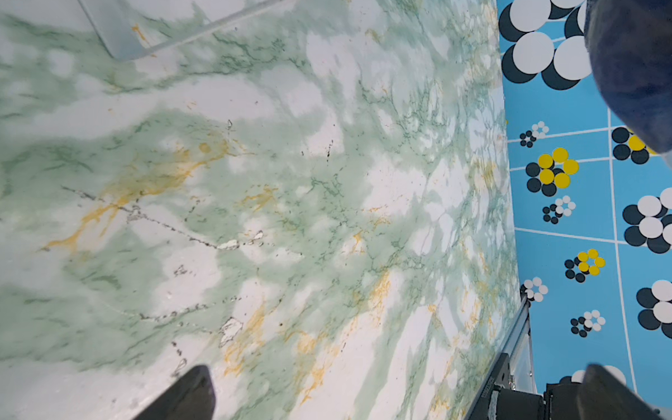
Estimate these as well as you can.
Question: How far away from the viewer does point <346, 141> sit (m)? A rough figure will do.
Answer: 0.26 meters

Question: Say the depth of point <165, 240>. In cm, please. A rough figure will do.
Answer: 16 centimeters

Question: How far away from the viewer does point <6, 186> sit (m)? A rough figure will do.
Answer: 0.13 meters

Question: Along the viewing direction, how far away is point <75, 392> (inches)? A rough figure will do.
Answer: 6 inches

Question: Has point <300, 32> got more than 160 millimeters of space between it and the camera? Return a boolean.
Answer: true

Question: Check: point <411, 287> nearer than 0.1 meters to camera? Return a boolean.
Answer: false

